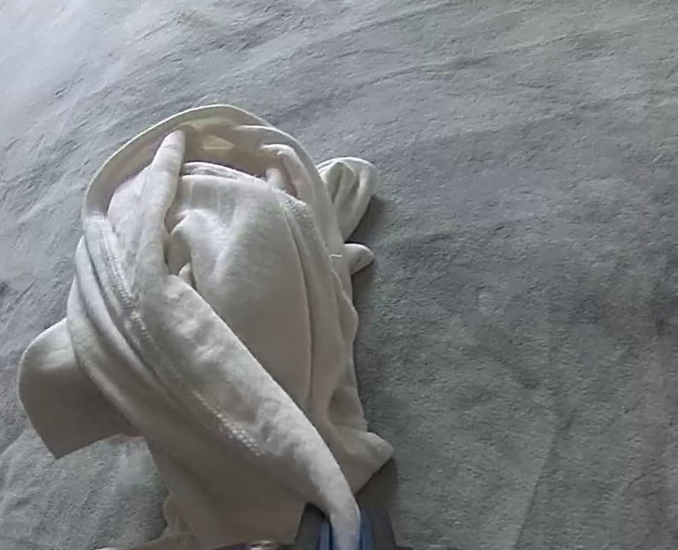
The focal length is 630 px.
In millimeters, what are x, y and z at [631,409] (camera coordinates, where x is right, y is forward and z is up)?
(92, 182, -40)

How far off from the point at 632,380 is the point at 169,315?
142mm

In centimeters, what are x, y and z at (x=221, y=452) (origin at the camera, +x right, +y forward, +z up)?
(-2.8, 14.6, -4.2)

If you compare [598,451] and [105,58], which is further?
[105,58]

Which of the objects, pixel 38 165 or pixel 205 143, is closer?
pixel 205 143

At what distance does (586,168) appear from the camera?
244 mm

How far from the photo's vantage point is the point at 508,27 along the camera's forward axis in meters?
0.32

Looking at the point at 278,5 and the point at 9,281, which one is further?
the point at 278,5

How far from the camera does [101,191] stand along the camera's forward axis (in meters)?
0.20

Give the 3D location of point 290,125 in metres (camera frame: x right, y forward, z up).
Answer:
(-0.026, 0.335, 0.081)

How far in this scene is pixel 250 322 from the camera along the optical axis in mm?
161

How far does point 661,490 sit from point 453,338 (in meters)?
0.09

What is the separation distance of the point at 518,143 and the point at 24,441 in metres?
0.27

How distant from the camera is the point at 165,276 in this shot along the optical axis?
15.9cm

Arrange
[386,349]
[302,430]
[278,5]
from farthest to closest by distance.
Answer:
[278,5]
[386,349]
[302,430]

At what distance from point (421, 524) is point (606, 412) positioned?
6.9cm

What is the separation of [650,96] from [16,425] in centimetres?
34.2

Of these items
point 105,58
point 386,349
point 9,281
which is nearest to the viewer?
point 386,349

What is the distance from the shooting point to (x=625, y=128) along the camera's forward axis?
248mm

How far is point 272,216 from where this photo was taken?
0.585ft

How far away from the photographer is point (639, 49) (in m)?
0.27

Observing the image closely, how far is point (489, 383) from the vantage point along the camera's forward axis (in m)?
0.21

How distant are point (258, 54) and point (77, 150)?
0.15 metres
